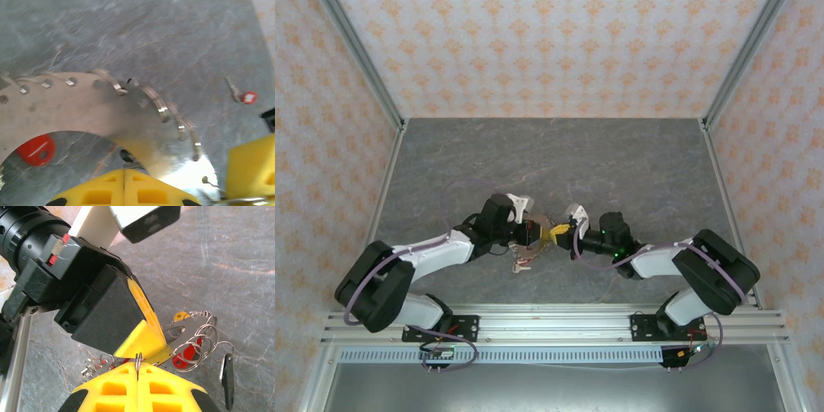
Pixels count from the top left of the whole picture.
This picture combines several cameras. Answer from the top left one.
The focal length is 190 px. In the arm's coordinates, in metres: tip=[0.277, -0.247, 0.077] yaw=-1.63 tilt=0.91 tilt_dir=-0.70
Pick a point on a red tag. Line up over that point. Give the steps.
Red tag: at (250, 97)
Spot straight below the gripper: (74, 170)
Gap right in the picture ≈ 0.329 m
Gap up in the picture ≈ 0.113 m
Picture right, in the arm's axes = (cos(yaw), sin(yaw)) = (cos(-1.63), sin(-1.63)) = (-0.059, -0.998)
Picture up, in the arm's axes = (-sin(yaw), cos(yaw)) = (0.998, -0.059)
Move = gap right × picture right + gap up × picture up = 0.329 × (-0.059, -0.998) + 0.113 × (0.998, -0.059) = (0.093, -0.335) m
Goal = tip + move = (0.277, -0.247) + (0.093, -0.335) = (0.370, -0.582) m
Length of the move = √(0.093² + (-0.335)²) = 0.348 m
Lined up before moving (within 0.02 m)? 0.348 ≥ 0.02, so no
